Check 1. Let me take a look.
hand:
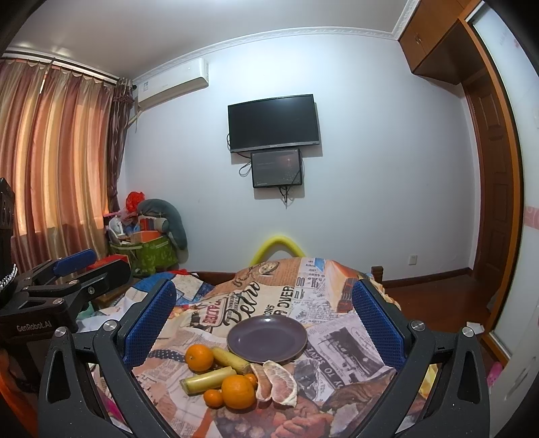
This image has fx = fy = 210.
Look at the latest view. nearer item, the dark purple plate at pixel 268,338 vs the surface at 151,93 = The dark purple plate at pixel 268,338.
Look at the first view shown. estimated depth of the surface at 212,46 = 5.0 ft.
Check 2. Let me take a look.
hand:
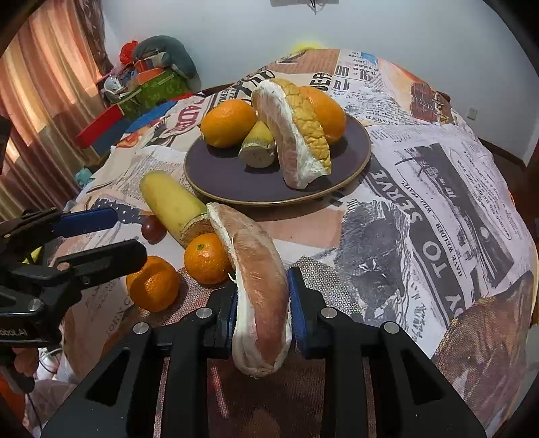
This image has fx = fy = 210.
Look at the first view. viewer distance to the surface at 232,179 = 5.8 ft.
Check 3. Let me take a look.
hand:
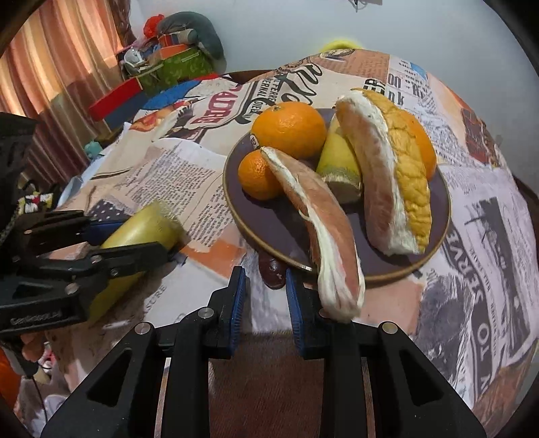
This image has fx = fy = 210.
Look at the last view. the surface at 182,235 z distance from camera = 0.5 ft.
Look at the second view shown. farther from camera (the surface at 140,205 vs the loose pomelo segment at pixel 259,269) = The surface at 140,205.
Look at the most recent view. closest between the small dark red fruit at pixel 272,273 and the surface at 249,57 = The small dark red fruit at pixel 272,273.
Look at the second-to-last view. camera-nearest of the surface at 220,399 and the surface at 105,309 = The surface at 220,399.
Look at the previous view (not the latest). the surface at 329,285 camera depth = 0.4 ft.
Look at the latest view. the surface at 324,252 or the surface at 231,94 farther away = The surface at 231,94.
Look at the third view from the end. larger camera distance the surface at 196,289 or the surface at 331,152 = The surface at 331,152.
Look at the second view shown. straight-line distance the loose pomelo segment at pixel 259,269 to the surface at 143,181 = 0.5 ft.
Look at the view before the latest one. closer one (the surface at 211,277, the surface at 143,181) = The surface at 211,277.
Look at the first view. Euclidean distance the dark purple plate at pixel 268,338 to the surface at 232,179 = 4.9 ft.
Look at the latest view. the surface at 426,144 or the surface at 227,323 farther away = The surface at 426,144.
